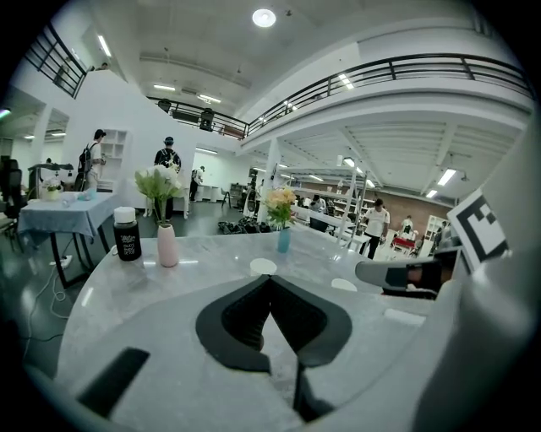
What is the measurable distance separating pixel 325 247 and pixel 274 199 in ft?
1.545

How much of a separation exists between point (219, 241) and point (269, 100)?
5478 millimetres

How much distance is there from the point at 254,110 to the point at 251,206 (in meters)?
3.949

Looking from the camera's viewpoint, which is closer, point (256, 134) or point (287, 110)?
point (287, 110)

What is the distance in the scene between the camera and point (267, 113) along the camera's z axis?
3.609 meters

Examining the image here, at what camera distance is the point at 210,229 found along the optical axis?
2.502 m

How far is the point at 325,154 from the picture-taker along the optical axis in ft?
12.576

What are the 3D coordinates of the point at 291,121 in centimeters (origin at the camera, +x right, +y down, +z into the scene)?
(45.5, -206.4, 248.1)

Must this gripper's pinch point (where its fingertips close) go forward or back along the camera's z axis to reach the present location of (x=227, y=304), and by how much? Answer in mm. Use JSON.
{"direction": "back", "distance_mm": 48}

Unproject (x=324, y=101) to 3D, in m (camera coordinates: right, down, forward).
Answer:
(0.928, -1.944, 1.705)

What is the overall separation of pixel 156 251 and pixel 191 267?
0.165 m

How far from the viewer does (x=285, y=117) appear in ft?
8.386

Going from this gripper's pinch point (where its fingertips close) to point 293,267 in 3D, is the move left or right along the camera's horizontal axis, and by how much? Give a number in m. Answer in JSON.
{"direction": "right", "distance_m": 0.081}

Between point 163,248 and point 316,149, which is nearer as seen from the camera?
point 163,248

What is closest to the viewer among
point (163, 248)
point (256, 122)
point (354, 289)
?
point (354, 289)

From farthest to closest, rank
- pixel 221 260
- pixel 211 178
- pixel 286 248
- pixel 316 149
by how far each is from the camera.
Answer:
pixel 211 178 → pixel 316 149 → pixel 286 248 → pixel 221 260

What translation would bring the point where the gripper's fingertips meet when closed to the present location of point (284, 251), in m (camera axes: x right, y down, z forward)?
(0.055, 0.129, 0.468)

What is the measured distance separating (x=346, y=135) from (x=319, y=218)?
1838 mm

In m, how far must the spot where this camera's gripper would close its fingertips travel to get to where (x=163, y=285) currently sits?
0.339

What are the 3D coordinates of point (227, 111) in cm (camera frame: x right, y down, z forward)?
(-180.0, -425.1, 437.3)

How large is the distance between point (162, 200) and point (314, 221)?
3.027 m

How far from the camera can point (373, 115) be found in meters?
1.211

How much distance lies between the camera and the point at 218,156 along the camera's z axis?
4.734 m

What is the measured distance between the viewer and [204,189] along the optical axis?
472.8 cm

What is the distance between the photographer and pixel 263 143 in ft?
11.491

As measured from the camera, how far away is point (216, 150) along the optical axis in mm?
4621

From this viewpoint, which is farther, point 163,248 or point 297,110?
point 297,110
